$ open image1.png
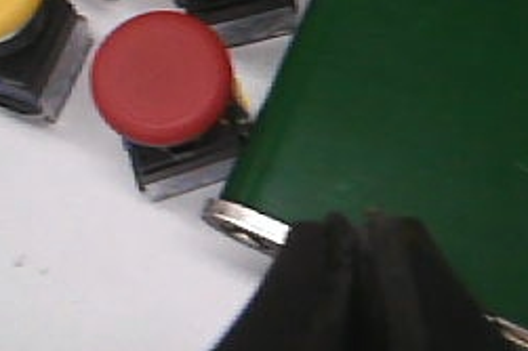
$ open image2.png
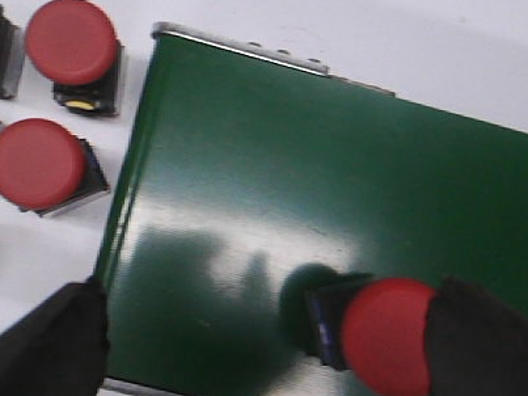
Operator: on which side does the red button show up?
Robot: left
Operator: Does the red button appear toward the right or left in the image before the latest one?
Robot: left
